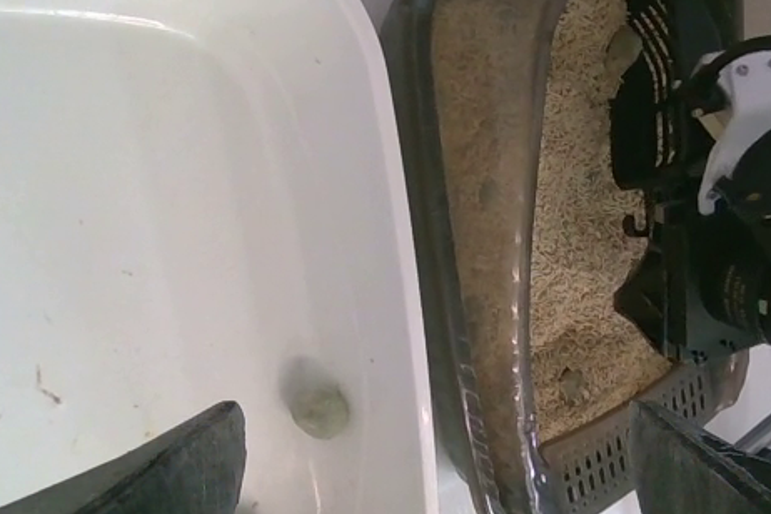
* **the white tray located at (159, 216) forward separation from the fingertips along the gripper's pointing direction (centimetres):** 14.3
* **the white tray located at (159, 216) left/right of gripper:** left
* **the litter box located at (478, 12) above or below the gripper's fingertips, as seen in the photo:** above
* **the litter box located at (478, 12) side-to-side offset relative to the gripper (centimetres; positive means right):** +1.7
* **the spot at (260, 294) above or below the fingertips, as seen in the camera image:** above
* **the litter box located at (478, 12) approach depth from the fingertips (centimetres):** 18.8
